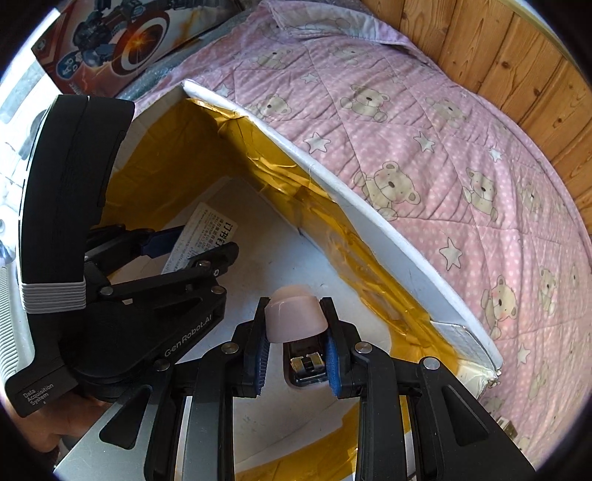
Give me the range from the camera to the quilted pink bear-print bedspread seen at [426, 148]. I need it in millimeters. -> 210 millimetres
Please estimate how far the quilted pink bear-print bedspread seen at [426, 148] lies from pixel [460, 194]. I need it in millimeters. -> 65 millimetres
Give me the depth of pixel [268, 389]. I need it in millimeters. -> 160 millimetres
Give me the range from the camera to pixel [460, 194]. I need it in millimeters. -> 193 millimetres
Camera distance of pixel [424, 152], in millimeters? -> 209 millimetres
